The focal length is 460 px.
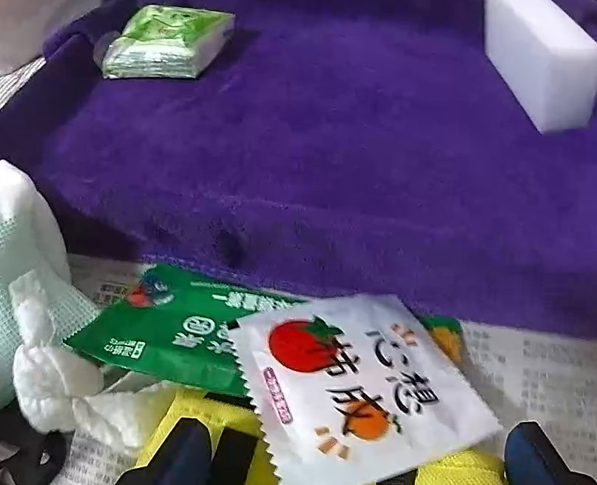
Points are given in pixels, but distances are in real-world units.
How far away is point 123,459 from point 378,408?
0.091 metres

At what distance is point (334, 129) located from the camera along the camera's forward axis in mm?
213

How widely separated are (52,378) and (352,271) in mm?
104

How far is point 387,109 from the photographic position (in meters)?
0.220

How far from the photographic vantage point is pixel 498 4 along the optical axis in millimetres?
207

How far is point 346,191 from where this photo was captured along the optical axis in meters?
0.189

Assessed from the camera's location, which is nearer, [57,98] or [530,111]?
[530,111]

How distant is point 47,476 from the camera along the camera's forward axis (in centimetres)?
13.2

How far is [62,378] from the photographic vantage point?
125 millimetres

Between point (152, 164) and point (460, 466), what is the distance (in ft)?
0.614

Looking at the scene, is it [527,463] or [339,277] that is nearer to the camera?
[527,463]

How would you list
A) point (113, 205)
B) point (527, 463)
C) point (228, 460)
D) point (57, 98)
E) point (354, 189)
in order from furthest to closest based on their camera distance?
point (57, 98) > point (354, 189) > point (113, 205) > point (228, 460) > point (527, 463)

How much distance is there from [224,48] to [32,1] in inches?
7.94

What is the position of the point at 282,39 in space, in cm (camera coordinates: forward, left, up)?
(27.4, 1.3, 13.1)

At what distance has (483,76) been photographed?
0.234 m

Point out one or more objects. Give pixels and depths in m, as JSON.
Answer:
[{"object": "green sachet", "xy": [165, 336], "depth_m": 0.140}]

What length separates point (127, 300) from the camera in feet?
0.514

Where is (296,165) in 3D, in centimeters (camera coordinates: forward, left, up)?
(20.1, 0.1, 3.4)
